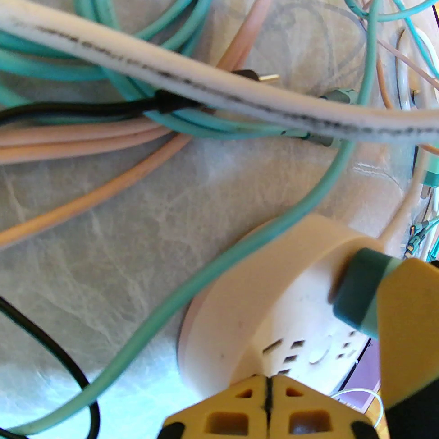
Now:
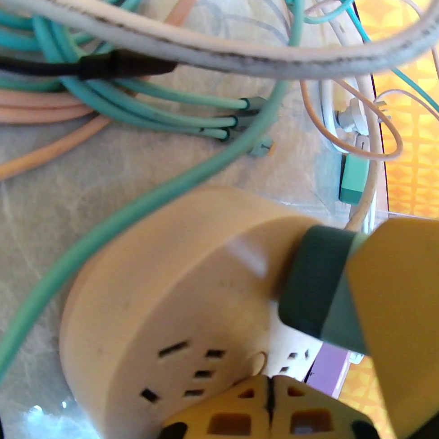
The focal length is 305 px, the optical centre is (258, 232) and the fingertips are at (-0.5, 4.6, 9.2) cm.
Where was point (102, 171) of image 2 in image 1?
[188, 182]
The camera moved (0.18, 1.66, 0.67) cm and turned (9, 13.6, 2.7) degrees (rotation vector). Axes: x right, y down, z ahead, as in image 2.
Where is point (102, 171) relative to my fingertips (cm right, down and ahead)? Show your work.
Same point in image 1: (188, 182)
Lens distortion: too large to triangulate
Depth by eye ≈ 7.3 cm
Right of the camera ≈ -4.2 cm
Down from the camera ≈ -1.7 cm
Offset = (right, down, depth) − fingertips = (-4.2, -1.7, 7.3) − (-0.5, 4.6, 9.2) = (-3.7, -6.3, -1.9) cm
If I closed now, would that point be between the fingertips? no
